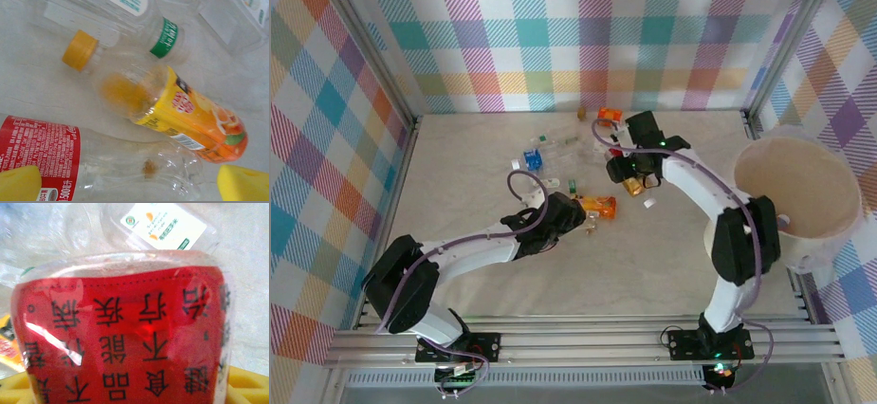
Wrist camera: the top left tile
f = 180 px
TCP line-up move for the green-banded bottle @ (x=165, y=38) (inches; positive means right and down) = (1, -2)
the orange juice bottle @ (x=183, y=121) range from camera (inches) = 6
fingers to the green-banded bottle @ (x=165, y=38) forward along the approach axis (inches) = 5
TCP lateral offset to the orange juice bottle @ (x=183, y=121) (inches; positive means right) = 2
